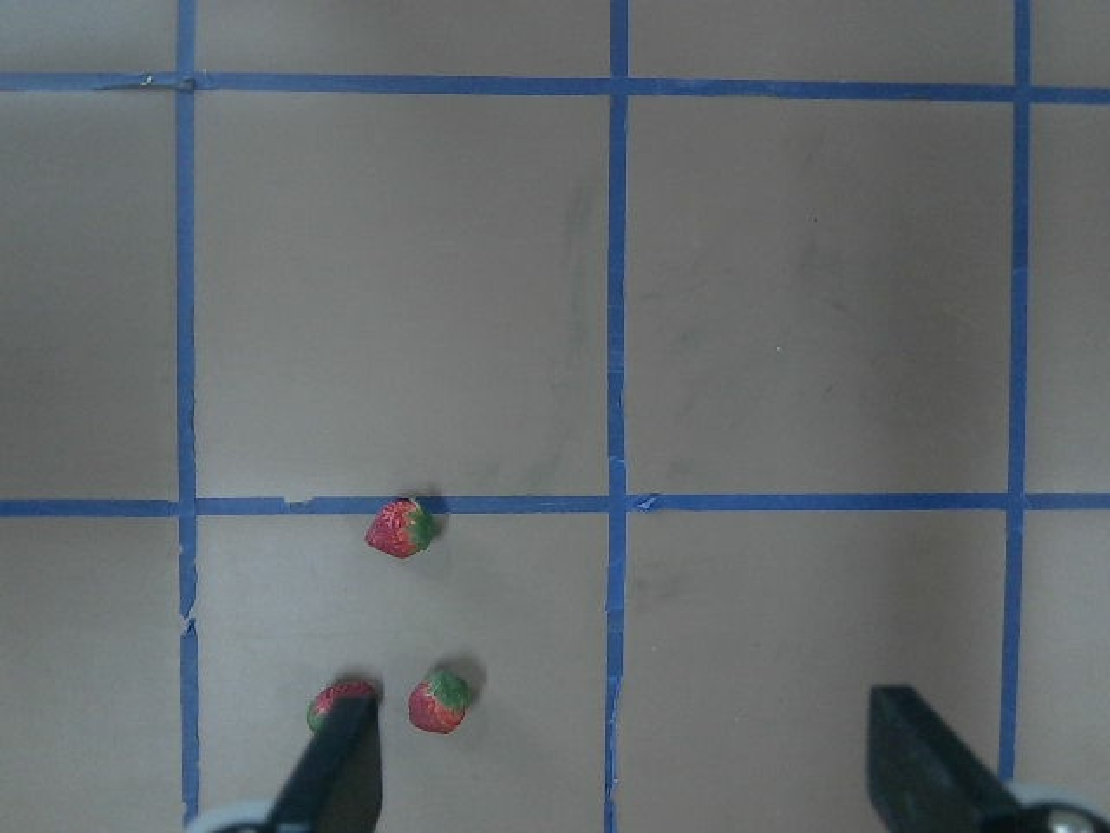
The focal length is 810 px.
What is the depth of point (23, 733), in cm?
45.4
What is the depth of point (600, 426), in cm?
46.5
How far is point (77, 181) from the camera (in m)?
0.445
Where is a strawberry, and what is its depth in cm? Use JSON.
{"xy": [403, 530], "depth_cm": 43.6}
